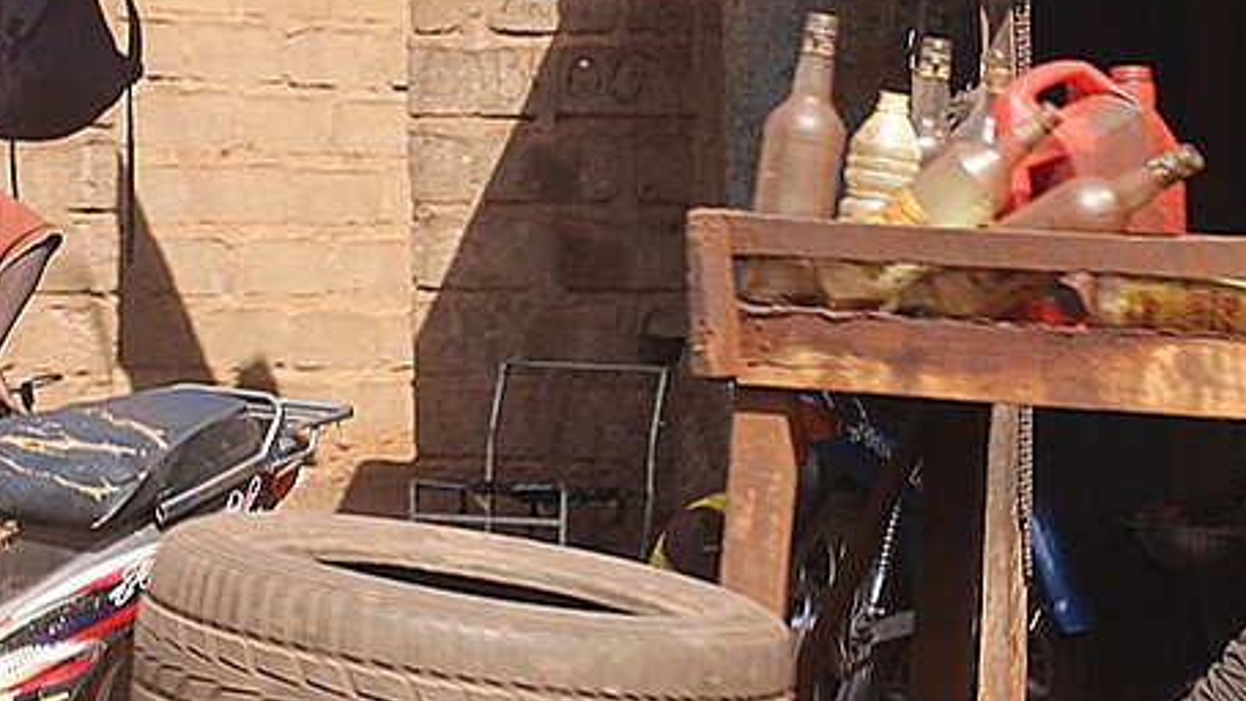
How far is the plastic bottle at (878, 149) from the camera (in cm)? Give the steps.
Edge pixels: (910, 97), (839, 214)
Physical size ≈ 20.8 cm
Size in pixels = √((910 − 839)² + (214 − 97)²) = 137 px
Focal length ≈ 3580 px
Depth = focal length × physical size ÷ size in pixels = 3580 × 20.8 ÷ 137 = 543.5 cm
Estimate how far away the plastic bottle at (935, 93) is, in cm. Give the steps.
Edge pixels: (928, 35), (933, 153)
Physical size ≈ 19.2 cm
Size in pixels = √((933 − 928)² + (153 − 35)²) = 118 px
Depth = focal length × physical size ÷ size in pixels = 3580 × 19.2 ÷ 118 = 582.5 cm
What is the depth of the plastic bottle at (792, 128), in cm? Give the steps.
Edge pixels: (824, 12), (791, 217)
Physical size ≈ 32.0 cm
Size in pixels = √((824 − 791)² + (217 − 12)²) = 208 px
Depth = focal length × physical size ÷ size in pixels = 3580 × 32.0 ÷ 208 = 550.8 cm
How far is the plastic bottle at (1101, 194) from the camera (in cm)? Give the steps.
Edge pixels: (999, 226), (1202, 163)
Physical size ≈ 30.4 cm
Size in pixels = √((1202 − 999)² + (226 − 163)²) = 213 px
Depth = focal length × physical size ÷ size in pixels = 3580 × 30.4 ÷ 213 = 510.9 cm
